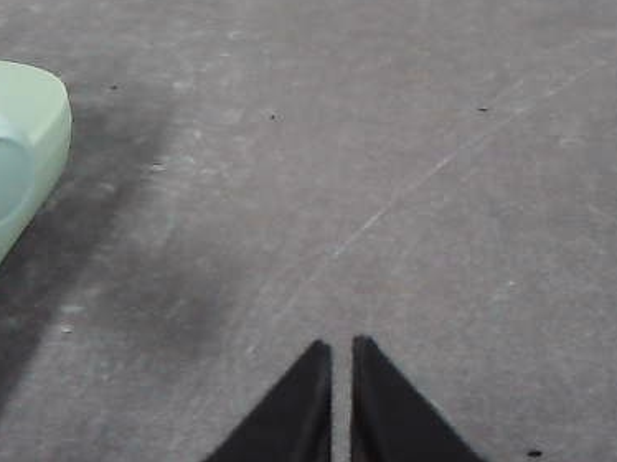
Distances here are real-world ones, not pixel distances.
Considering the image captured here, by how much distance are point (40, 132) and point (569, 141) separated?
0.275 m

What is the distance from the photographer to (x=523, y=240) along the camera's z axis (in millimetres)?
336

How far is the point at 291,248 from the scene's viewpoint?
0.331 meters

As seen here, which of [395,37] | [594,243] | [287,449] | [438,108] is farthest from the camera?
[395,37]

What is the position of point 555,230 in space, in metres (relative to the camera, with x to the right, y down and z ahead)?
(0.115, 0.000, 0.342)

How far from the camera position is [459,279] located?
315mm

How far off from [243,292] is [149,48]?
25.4 cm

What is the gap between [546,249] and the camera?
1.085ft

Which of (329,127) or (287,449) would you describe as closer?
(287,449)

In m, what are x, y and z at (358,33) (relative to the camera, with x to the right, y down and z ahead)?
(0.036, -0.142, 0.525)

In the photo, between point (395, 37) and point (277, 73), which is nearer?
point (277, 73)

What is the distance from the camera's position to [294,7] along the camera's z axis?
561 mm

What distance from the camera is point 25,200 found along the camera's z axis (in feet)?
0.621

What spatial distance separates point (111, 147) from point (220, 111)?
0.222 feet

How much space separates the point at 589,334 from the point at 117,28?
1.256ft

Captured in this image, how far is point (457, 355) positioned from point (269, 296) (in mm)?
79

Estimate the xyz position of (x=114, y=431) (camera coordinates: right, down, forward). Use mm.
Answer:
(-64, 66, 254)

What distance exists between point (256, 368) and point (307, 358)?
165 mm

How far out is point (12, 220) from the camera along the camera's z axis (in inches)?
7.41

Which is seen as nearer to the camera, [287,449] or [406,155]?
[287,449]

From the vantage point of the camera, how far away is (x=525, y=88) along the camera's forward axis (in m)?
0.459

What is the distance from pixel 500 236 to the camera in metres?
0.338

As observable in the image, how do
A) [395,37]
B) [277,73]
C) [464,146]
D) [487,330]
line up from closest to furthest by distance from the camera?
[487,330]
[464,146]
[277,73]
[395,37]
